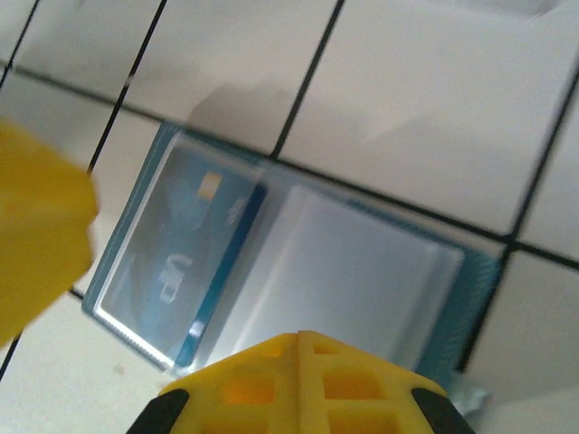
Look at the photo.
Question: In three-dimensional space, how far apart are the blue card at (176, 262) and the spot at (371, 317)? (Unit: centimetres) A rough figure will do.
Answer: 9

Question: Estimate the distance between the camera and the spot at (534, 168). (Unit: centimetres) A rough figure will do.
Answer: 13

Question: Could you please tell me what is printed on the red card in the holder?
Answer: The card is blue, not red.

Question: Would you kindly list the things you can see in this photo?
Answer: Card holder, card, tiles, yellow gripper parts.

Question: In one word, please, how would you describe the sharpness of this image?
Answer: Blurry

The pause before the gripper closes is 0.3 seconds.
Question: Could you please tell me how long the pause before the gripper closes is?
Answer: 0.3 seconds.

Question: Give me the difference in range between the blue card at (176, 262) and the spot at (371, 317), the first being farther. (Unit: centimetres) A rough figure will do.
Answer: 3

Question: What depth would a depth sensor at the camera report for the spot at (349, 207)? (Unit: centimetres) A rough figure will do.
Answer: 14

